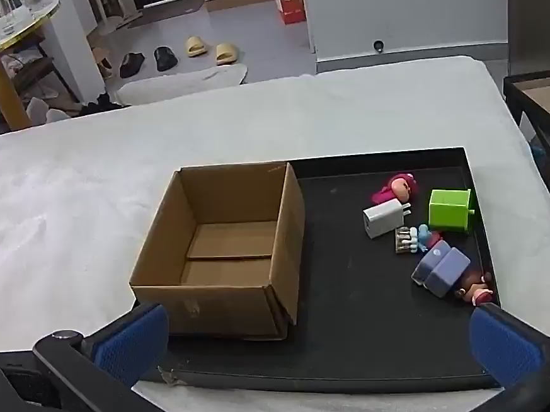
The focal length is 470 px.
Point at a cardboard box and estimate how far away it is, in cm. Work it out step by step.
Location: (218, 259)
Endpoints: (144, 243), (300, 252)
Size in pixels = sqrt((300 - 144)^2 + (252 - 243)^2) = 156 px
Physical size: about 16.0 cm
Distance from the camera = focal length * physical size / size in pixels = 470 * 16.0 / 156 = 48.2 cm
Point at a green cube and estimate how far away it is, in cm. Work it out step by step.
Location: (449, 210)
Endpoints: (428, 209), (473, 211)
Size in pixels = sqrt((473 - 428)^2 + (211 - 209)^2) = 45 px
Physical size: about 5.0 cm
Distance from the camera = focal length * physical size / size in pixels = 470 * 5.0 / 45 = 52.2 cm
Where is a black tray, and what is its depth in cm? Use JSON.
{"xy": [368, 332], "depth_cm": 44.1}
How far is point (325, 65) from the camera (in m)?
1.769
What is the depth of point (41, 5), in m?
1.026
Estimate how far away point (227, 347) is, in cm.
44.7
